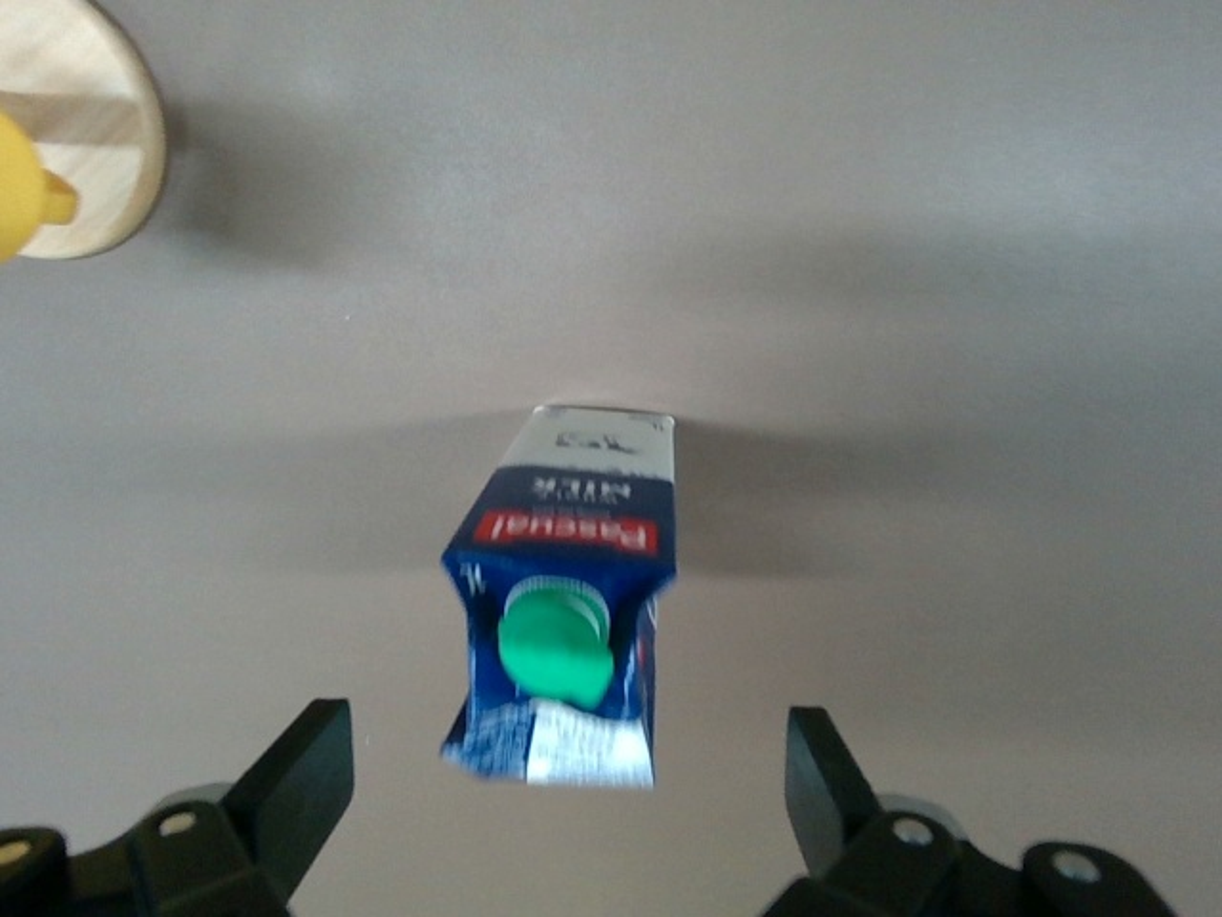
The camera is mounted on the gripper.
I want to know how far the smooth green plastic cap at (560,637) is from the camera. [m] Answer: 0.210 meters.
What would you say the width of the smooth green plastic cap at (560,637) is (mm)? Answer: 31 millimeters.
